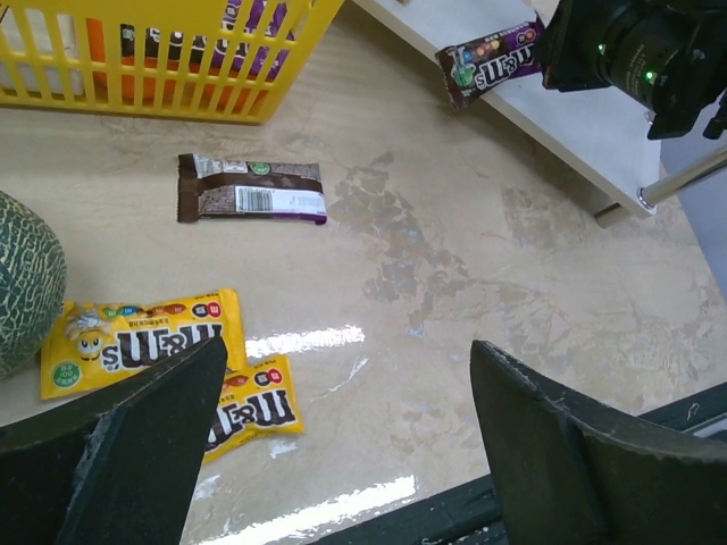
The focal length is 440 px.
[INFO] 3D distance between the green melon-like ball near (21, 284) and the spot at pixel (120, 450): 7.2 inches
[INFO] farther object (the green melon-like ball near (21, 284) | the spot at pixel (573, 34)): The spot at pixel (573, 34)
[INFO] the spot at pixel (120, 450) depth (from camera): 3.3 inches
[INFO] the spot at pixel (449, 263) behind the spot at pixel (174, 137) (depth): 3.2 inches
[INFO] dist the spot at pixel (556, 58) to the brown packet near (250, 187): 10.8 inches
